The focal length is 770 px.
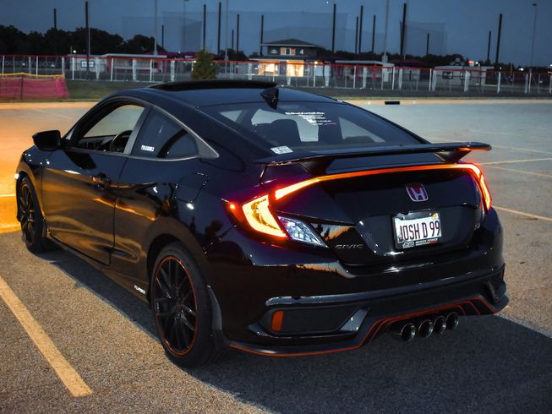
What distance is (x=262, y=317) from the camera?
3.69 metres

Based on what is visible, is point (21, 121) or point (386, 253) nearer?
point (386, 253)

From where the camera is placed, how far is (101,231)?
16.7 ft

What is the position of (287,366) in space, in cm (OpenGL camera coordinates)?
(7, -90, -432)

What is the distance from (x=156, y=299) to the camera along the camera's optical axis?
4.42 meters

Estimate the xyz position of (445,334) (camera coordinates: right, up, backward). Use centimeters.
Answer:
(108, -81, -488)

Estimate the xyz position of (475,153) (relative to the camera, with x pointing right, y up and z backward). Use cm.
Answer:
(410, 110, -1579)

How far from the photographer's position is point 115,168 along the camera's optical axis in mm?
4902

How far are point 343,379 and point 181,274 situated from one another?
104 cm

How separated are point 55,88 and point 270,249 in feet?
108

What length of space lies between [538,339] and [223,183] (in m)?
2.31

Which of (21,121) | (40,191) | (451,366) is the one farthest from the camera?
(21,121)

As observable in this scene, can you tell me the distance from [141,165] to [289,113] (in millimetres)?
969

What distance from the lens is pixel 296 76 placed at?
5417cm

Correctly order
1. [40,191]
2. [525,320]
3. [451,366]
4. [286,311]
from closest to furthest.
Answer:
[286,311], [451,366], [525,320], [40,191]

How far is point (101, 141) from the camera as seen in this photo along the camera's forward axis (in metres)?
6.33

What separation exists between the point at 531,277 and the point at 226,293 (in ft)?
11.1

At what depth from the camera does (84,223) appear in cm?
533

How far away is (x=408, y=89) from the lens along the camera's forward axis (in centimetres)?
5451

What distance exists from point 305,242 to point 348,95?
130ft

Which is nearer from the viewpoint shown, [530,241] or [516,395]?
[516,395]

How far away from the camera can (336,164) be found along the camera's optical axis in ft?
12.4

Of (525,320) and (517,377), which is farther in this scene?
(525,320)
